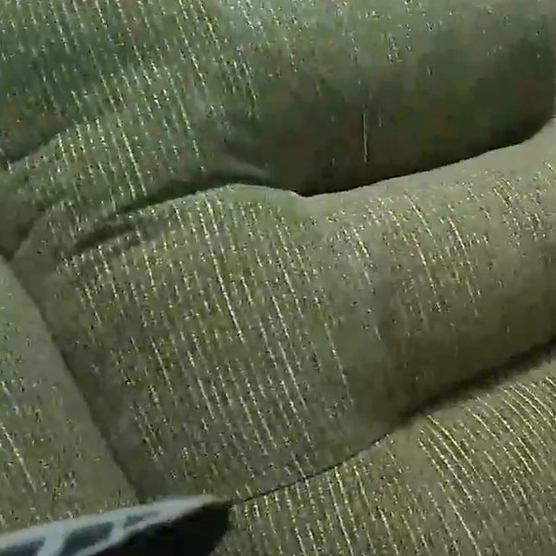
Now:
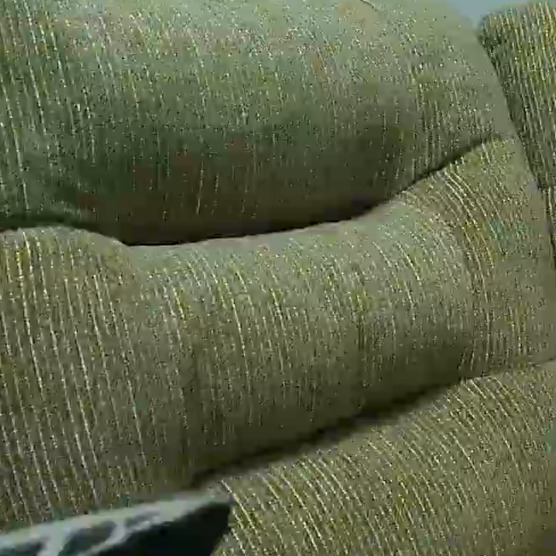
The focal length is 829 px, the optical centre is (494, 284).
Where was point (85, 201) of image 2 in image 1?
[257, 156]
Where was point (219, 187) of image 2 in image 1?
[382, 126]
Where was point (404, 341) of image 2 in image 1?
out of view
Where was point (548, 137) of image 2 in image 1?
out of view
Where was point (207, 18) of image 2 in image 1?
out of view
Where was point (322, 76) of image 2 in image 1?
out of view
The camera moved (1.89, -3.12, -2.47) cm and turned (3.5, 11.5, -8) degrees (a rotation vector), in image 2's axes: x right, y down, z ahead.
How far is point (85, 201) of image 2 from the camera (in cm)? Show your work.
Match in image 1: (257, 156)
Lens distortion: too large to triangulate
Depth ≈ 62.8 cm
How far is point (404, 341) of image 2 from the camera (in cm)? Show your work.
Match in image 1: out of view, so can't triangulate
Depth ≈ 78.1 cm
